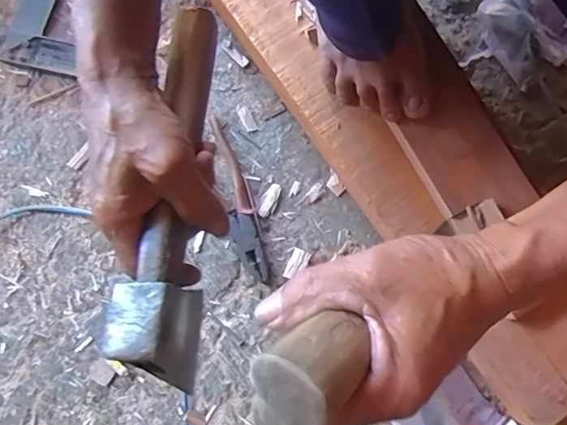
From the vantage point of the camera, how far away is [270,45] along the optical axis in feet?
1.630

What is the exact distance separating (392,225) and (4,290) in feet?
1.408

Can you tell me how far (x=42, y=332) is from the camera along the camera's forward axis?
0.531m

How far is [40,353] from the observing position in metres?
0.527

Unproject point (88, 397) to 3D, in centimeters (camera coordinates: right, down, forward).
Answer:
(-20.3, 19.6, 51.4)

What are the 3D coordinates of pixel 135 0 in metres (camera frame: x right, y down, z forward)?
(-0.096, -0.141, 0.319)

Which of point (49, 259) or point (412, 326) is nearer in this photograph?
point (412, 326)

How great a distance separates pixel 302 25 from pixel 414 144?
0.593 ft

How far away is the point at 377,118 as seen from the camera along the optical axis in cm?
46.8

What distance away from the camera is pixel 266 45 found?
19.57 inches

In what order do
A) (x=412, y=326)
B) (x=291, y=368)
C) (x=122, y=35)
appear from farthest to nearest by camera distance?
(x=122, y=35) > (x=412, y=326) > (x=291, y=368)

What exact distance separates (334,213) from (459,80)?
0.643 ft

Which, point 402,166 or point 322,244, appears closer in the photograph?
point 402,166

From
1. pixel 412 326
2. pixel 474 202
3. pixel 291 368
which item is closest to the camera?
pixel 291 368

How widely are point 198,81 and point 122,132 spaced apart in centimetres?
9.0

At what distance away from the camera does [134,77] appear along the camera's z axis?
0.994 feet

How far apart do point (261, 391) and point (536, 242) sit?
14.3 cm

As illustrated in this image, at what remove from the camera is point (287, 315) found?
0.724 feet

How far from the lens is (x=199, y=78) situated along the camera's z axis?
35.6cm

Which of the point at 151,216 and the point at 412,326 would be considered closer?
the point at 412,326

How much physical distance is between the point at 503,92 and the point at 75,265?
21.29 inches

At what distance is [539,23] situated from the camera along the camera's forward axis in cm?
53.6

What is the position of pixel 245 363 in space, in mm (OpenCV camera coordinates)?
(-38, 164, 506)
